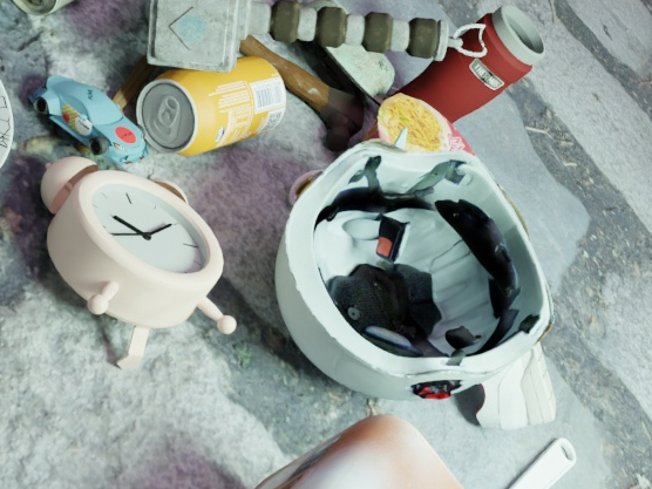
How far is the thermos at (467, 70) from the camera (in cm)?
129.5
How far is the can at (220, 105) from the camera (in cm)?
101.2
